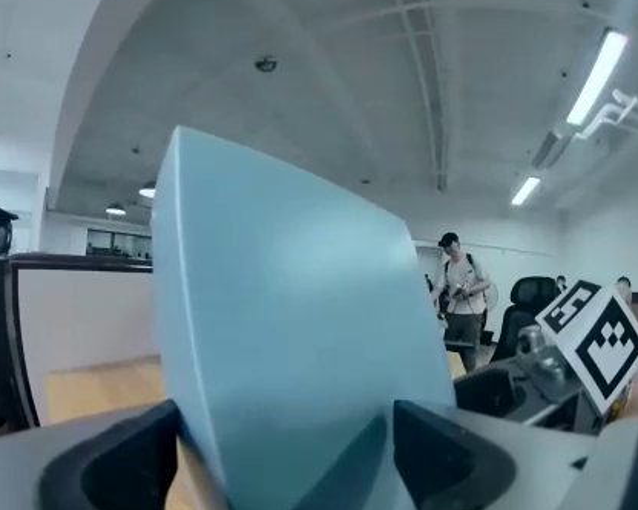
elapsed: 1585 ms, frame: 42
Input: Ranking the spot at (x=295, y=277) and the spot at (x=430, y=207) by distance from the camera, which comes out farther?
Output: the spot at (x=430, y=207)
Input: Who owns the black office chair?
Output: The photo can't tell me who owns the chair.
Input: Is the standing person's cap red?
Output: No, it's dark.
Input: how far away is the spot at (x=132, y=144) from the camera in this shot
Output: 11.2 ft
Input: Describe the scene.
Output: A gripper's dark-tipped fingers are around a large, smooth light blue block in a bright indoor workspace with a pale ceiling. Behind it, a person in a dark cap stands looking down near a black office chair. A white cube with black-and-white square markers is at the right, and a partition stands at the left.
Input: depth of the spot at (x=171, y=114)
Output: 9.8 ft
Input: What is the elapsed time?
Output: The elapsed time is 1585 ms.
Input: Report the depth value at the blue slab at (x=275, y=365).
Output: 0.2 ft
